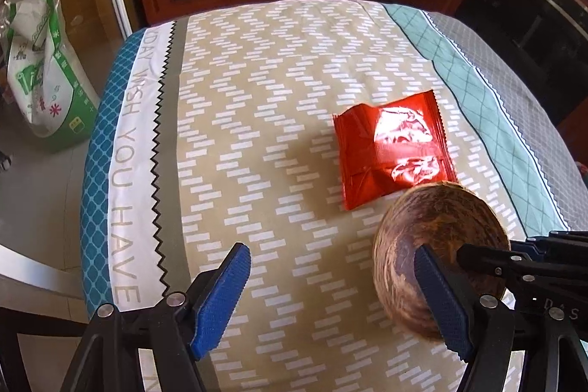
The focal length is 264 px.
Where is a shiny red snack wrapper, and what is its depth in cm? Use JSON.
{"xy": [393, 149], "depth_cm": 16.9}
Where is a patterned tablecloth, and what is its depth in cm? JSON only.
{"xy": [261, 125], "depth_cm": 19.9}
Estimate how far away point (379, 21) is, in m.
0.311
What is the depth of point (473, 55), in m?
0.333
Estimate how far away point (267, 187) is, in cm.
17.8
